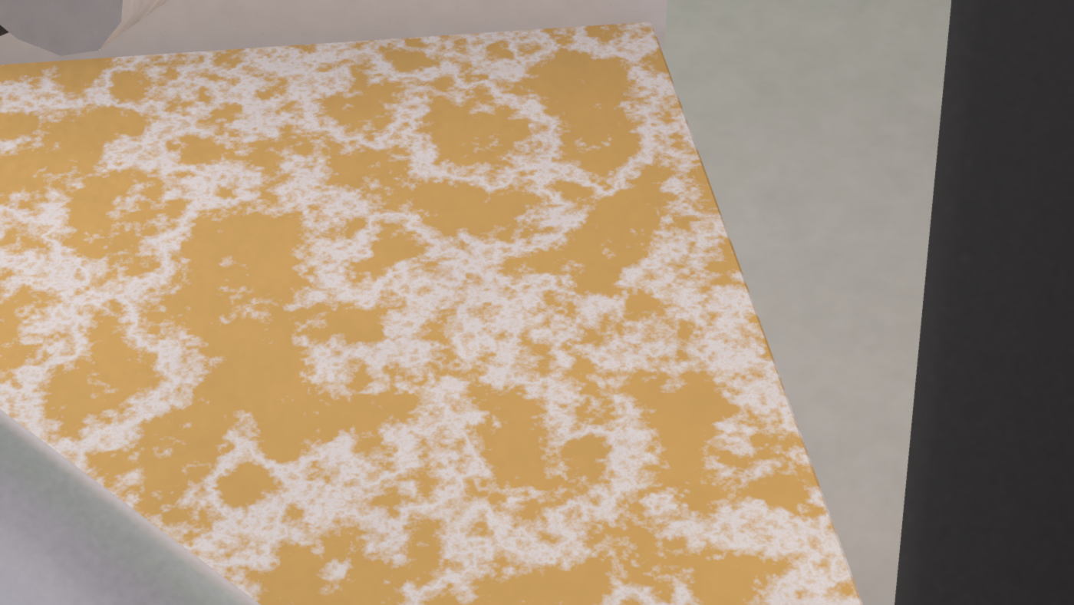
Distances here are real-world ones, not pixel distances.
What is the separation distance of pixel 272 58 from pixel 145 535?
1.025 m

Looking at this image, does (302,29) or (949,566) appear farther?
(302,29)

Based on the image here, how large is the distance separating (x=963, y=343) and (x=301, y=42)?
3.174 feet

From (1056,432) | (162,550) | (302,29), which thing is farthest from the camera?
(302,29)

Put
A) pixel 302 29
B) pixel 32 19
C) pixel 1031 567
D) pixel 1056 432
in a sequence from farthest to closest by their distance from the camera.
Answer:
pixel 302 29, pixel 32 19, pixel 1031 567, pixel 1056 432

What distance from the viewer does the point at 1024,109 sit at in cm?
31.3

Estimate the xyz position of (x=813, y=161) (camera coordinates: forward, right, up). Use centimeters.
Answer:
(224.6, 34.6, 17.6)

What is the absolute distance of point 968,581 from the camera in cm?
38.7

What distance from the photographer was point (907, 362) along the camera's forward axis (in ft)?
6.467

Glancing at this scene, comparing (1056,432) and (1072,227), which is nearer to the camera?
(1072,227)

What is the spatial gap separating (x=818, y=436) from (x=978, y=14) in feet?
5.239

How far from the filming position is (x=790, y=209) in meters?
2.172

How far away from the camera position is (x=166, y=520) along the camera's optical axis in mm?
931

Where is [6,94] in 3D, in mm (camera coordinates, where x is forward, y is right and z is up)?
(1217, -360, 141)

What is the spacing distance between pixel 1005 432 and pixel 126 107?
3.083ft

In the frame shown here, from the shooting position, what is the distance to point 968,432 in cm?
36.4

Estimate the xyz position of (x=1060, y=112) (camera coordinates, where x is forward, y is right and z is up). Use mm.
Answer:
(310, 90, 33)

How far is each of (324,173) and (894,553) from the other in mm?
844

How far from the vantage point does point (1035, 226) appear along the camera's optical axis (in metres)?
0.326

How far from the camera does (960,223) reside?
0.339 meters

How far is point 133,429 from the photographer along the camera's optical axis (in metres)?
0.980

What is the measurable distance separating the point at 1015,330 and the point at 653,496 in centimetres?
61.6
